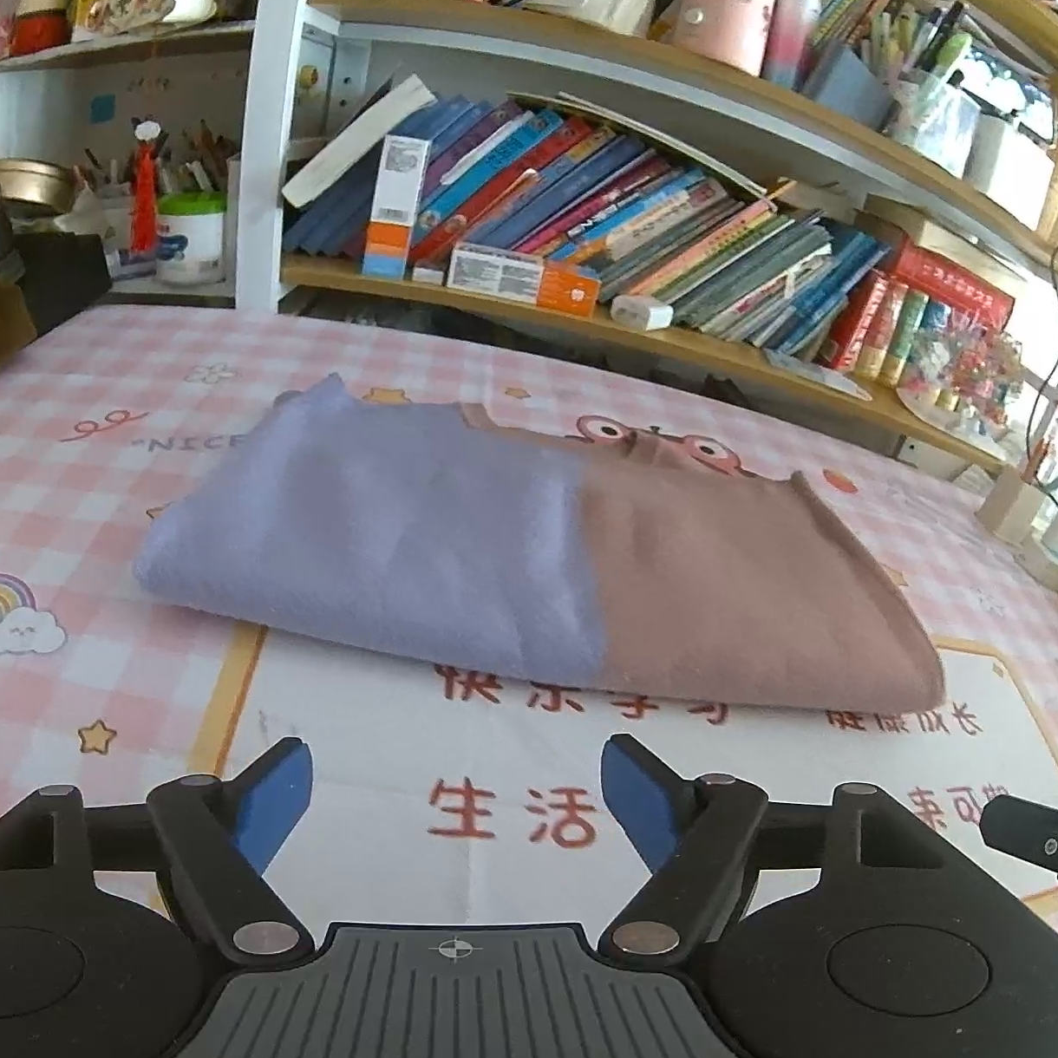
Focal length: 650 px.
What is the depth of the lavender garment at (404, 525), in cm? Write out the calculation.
True size ~ 18.7 cm
Edges: (207, 477), (592, 571)
Apparent size = sqrt((592 - 207)**2 + (571 - 477)**2) = 396 px
Distance from the camera = focal length * true size / apparent size = 650 * 18.7 / 396 = 30.7 cm
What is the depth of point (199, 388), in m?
0.435
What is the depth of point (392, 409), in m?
0.403
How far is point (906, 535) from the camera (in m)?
0.465
